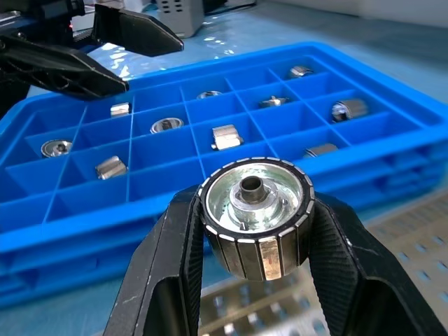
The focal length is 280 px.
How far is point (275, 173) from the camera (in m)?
0.094
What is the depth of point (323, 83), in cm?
30.4
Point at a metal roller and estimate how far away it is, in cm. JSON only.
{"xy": [256, 214], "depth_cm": 7.8}
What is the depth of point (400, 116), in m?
0.212
